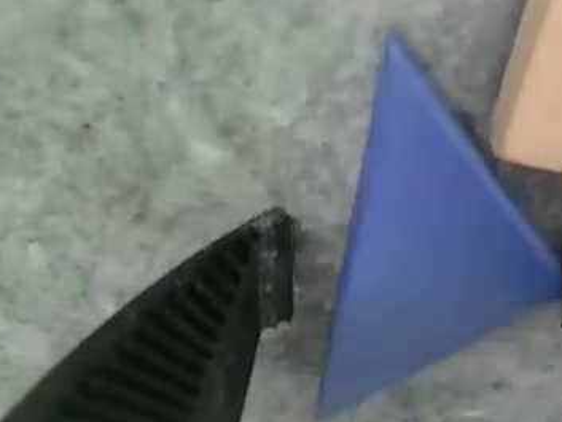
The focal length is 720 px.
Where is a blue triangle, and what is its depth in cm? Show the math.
Location: (446, 261)
Edge pixels: (351, 224), (560, 266)
Size in the image = √((560 − 351)² + (266 − 224)²) = 213 px
Actual size ≈ 3.6 cm
Distance from the camera = focal length × actual size ÷ size in the image = 720 × 3.6 ÷ 213 = 12.2 cm
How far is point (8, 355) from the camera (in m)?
0.130
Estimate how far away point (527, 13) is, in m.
0.101
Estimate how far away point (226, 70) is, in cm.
10.7
